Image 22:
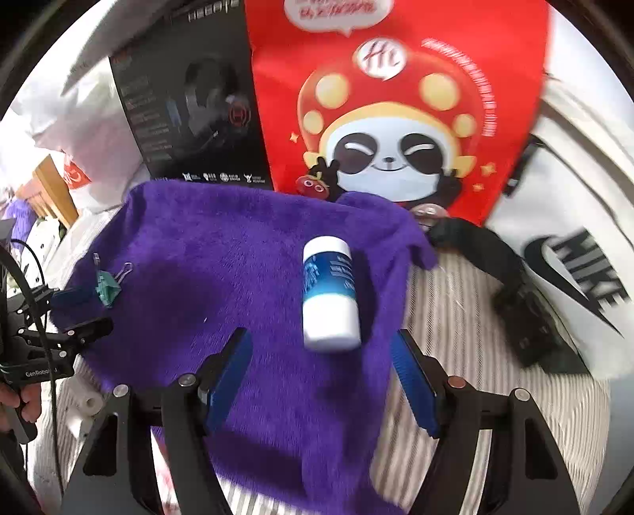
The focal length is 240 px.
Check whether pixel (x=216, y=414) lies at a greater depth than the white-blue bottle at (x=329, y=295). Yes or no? No
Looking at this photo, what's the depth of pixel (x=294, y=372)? About 0.15 m.
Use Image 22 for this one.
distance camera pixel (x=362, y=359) It's roughly 0.15 m from the lens.
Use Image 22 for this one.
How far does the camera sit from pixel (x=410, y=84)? Roughly 0.13 m from the viewpoint.
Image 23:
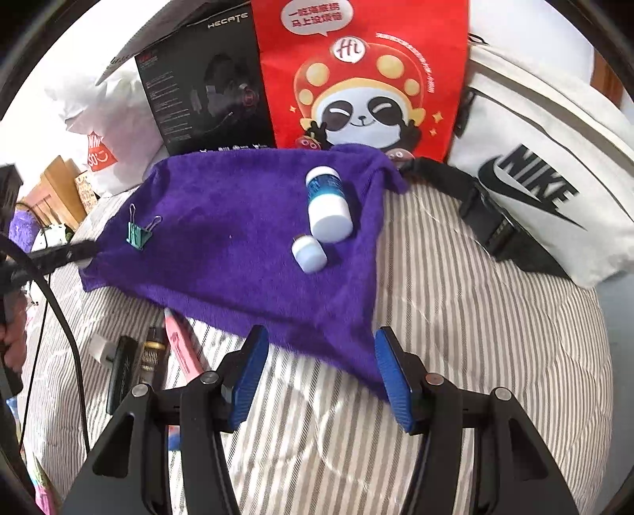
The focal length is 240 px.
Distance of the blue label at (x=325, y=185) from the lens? That's 0.21 m.
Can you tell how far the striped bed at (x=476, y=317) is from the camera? Somewhere near 0.17 m.
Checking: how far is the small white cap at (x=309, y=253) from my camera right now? Looks like 0.19 m.
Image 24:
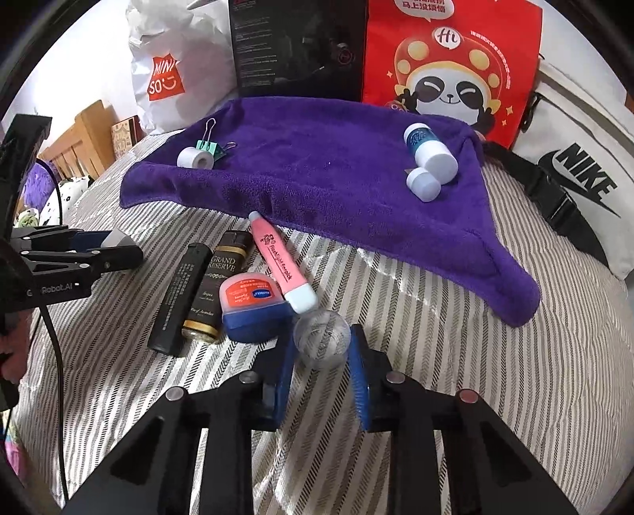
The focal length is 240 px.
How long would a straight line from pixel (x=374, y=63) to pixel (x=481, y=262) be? Estimated: 0.29 m.
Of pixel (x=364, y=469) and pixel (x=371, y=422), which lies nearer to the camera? Pixel (x=371, y=422) is in front.
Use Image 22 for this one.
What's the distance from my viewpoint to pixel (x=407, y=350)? The depth is 0.09 m.
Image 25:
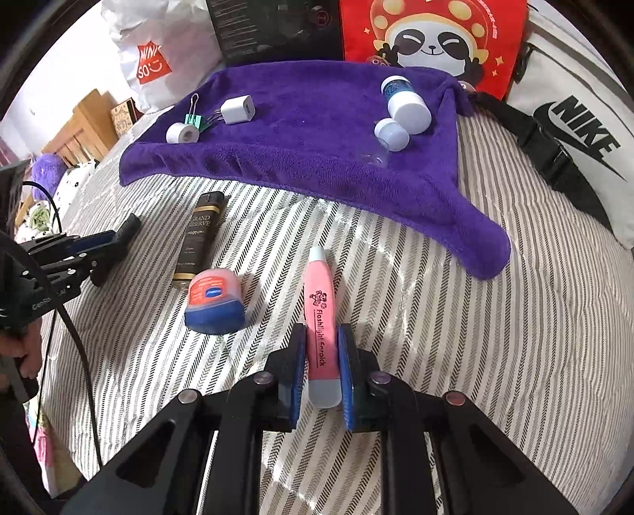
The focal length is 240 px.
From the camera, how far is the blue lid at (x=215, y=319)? Looks like 0.12 m.
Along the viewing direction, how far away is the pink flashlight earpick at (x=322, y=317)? Its depth is about 0.12 m.
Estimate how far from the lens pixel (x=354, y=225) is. Depth: 0.16 m.
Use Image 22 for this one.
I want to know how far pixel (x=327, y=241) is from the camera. I'd estimate 0.17 m.
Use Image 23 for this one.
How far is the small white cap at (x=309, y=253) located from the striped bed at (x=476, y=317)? About 0.15 m.
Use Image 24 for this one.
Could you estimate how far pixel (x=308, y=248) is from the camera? About 0.16 m from the camera.
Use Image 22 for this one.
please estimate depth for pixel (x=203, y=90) I'd say 0.17 m.
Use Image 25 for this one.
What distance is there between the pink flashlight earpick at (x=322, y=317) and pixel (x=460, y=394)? Close to 0.07 m.
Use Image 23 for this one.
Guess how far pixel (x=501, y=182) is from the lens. Looks like 0.21 m.
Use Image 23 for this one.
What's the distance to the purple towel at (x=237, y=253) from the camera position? 0.22 m from the camera.
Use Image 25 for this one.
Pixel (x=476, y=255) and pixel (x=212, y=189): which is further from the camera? Pixel (x=212, y=189) is the more distant one.
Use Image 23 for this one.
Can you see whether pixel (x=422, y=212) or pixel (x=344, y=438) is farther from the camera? It's pixel (x=422, y=212).
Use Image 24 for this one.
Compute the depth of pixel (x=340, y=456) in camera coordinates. The camera is 0.09 m from pixel (x=340, y=456).
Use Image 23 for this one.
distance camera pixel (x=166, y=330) 0.18 m.
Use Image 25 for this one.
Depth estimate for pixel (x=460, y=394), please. Around 0.07 m.
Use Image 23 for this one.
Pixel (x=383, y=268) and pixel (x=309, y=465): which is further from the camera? Pixel (x=383, y=268) lies farther out.
